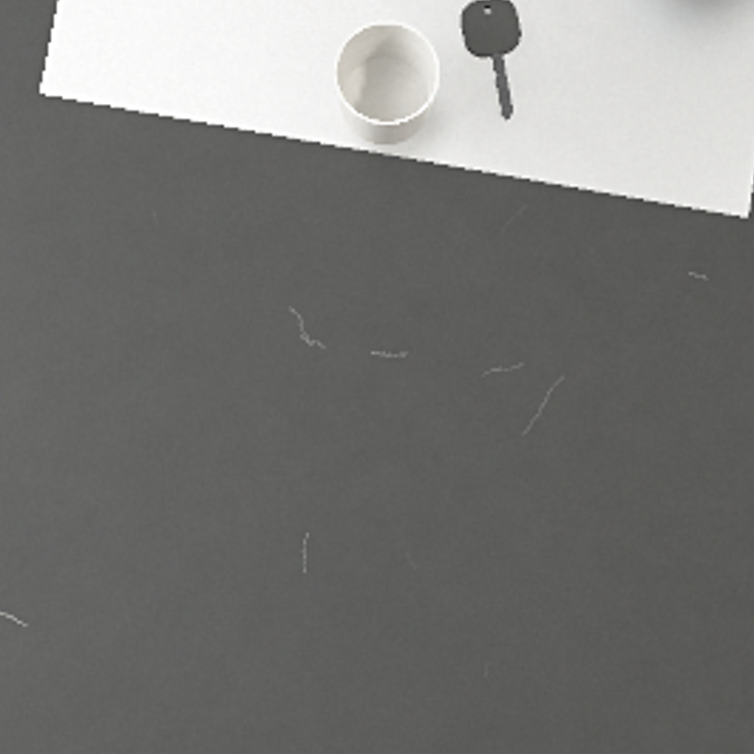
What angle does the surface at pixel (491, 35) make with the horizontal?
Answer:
0°.
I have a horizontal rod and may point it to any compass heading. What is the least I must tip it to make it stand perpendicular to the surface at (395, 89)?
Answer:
90°.
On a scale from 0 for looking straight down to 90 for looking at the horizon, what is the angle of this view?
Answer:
6°.
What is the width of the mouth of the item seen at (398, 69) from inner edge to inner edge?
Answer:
4.4 centimetres.
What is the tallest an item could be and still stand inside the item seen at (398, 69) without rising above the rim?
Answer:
4.4 centimetres.
